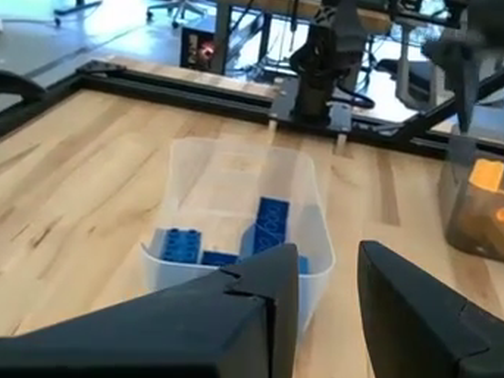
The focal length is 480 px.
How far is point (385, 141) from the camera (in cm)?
74.4
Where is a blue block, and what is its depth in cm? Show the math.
Location: (182, 240)
Edge pixels: (164, 244), (200, 247)
Span in pixels = √((200 − 164)² + (247 − 244)²) = 36 px
Actual span ≈ 3.3 cm
Distance = focal length × actual span ÷ span in pixels = 480 × 3.3 ÷ 36 = 44.0 cm
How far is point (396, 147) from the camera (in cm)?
74.5
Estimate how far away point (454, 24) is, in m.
1.91
